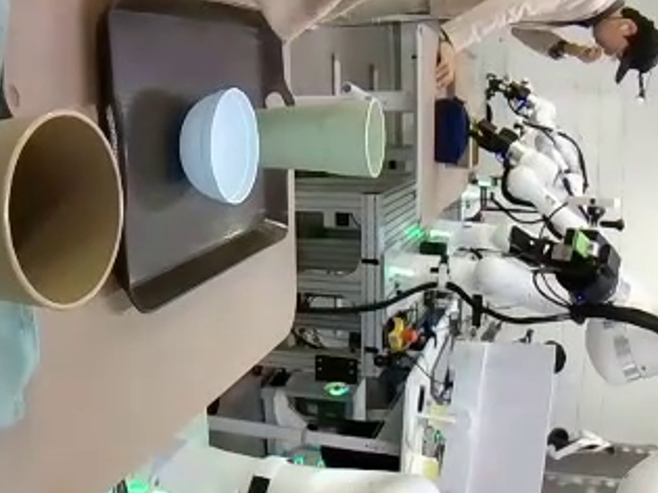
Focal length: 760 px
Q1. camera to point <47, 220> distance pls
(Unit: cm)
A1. Estimated at 36.6 centimetres.

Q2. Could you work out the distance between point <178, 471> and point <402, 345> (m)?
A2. About 2.018 metres.

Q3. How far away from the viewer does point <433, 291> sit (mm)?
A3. 3154 millimetres from the camera.

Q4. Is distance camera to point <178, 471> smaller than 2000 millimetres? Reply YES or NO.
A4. YES

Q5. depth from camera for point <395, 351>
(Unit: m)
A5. Point <395, 351> sits about 2.933 metres away.

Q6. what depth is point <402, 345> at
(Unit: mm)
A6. Looks like 2963 millimetres.

